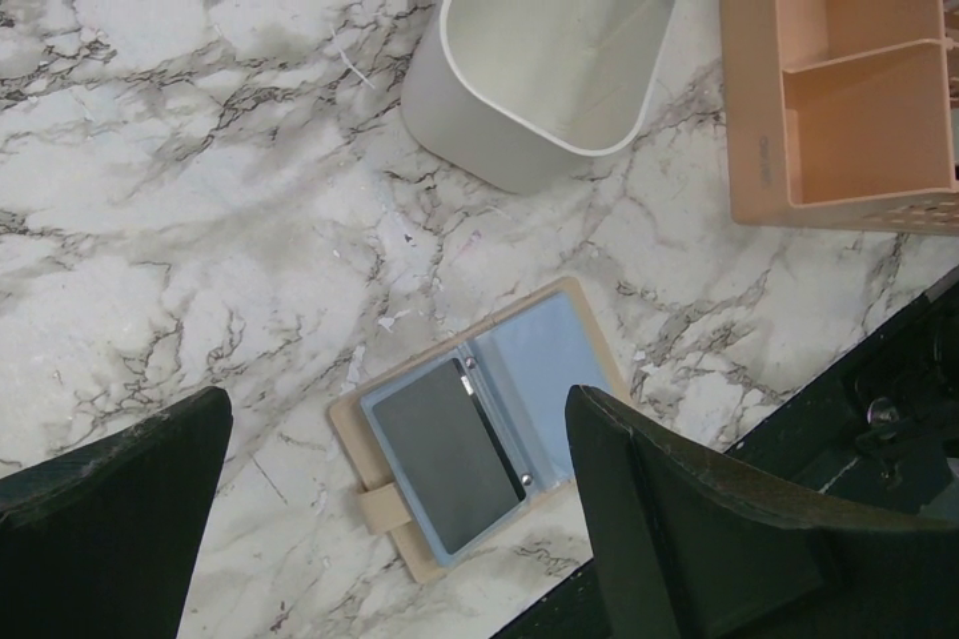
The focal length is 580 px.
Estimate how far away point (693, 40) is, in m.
0.373
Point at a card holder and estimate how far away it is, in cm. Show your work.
Pixel: (449, 426)
Edge pixels: (440, 344), (529, 508)
Apparent span = √((529 - 440)² + (508 - 344)²) = 187 px
Actual span ≈ 10.0 cm
Distance = focal length × actual span / apparent span = 580 × 10.0 / 187 = 31.0 cm
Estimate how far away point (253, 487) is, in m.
0.276
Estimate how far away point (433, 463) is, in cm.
28.9
